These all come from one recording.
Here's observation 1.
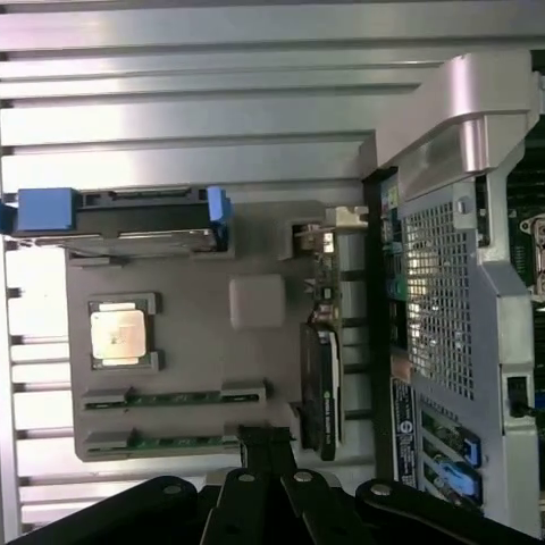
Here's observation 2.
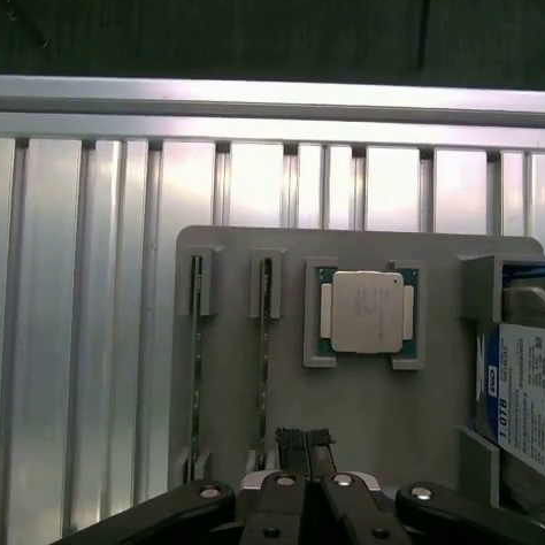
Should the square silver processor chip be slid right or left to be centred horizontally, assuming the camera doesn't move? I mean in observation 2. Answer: left
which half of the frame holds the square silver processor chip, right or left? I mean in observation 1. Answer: left
